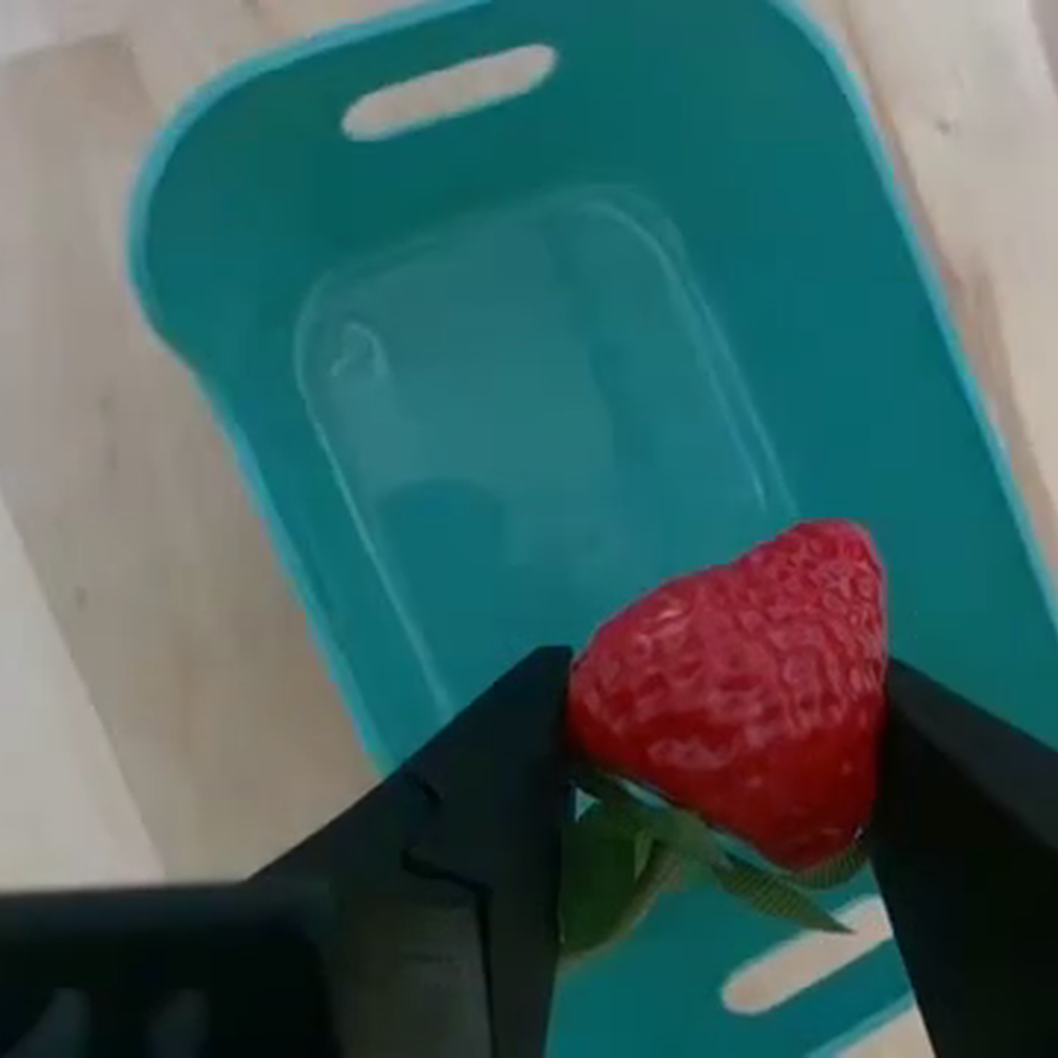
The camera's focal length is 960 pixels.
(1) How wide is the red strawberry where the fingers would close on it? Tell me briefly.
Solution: Something like 1 inch.
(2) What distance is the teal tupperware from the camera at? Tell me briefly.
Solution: Looks like 7 inches.
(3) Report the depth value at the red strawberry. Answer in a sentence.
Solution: I'd estimate 3 inches.
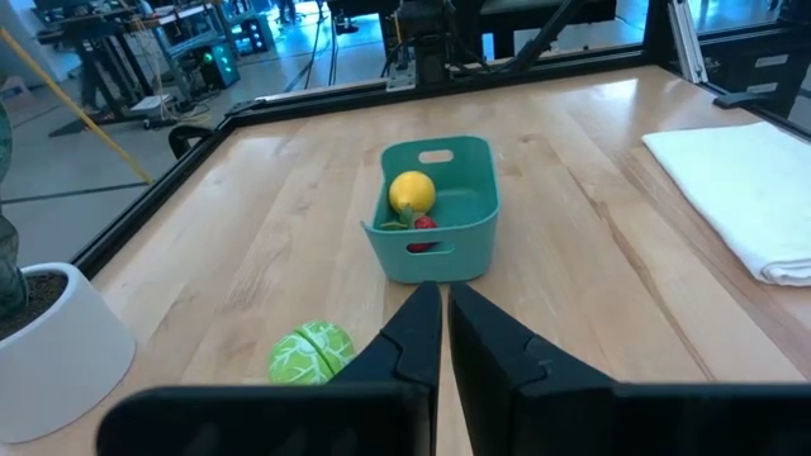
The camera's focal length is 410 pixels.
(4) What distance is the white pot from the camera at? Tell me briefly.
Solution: Looks like 10 inches.
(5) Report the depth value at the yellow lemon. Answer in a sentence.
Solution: I'd estimate 15 inches.
